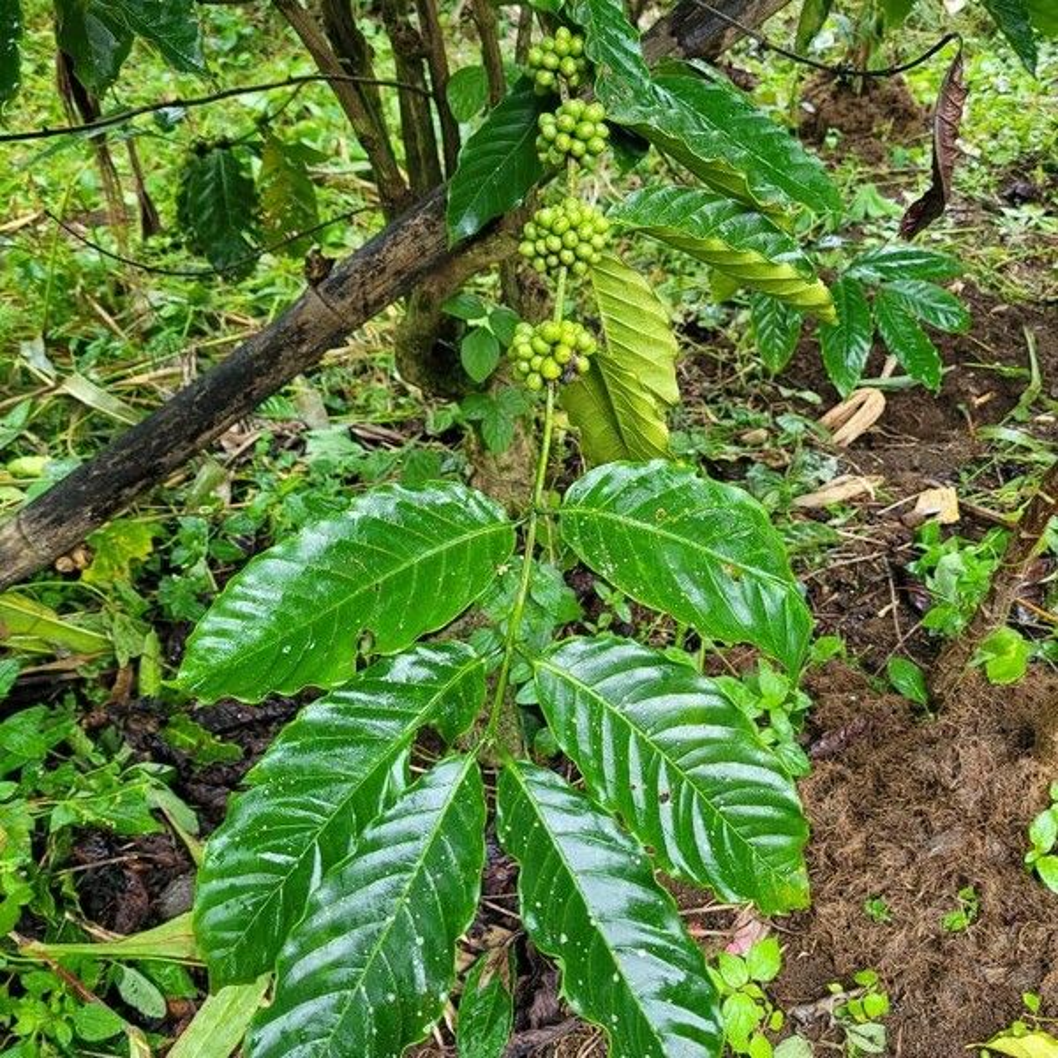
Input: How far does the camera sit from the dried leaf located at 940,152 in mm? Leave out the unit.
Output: 1094
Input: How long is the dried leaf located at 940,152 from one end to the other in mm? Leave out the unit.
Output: 146
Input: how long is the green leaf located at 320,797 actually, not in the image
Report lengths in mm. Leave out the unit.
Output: 226
